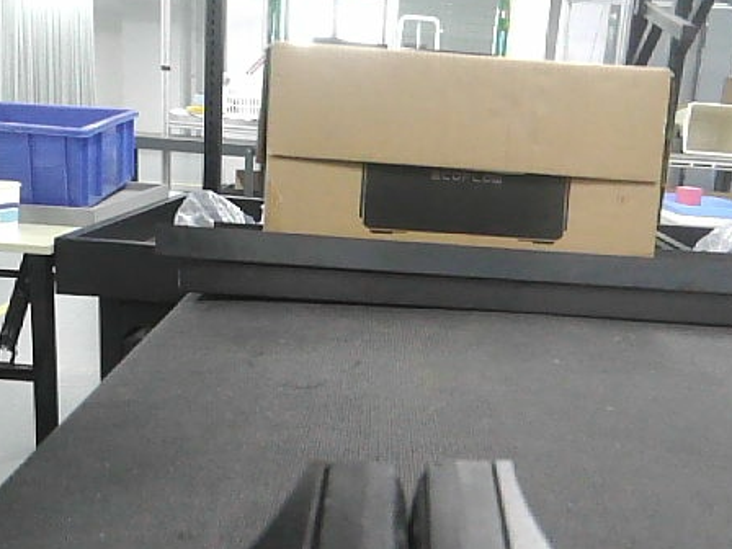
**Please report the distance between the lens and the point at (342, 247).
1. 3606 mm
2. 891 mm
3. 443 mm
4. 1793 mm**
2.

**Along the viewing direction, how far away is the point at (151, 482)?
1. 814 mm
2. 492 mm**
2.

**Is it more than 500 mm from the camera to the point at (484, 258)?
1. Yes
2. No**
1.

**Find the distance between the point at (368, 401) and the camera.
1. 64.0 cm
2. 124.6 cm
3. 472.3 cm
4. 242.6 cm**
1.

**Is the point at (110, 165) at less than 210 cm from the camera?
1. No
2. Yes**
2.

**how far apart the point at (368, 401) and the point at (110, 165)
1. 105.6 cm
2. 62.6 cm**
1.

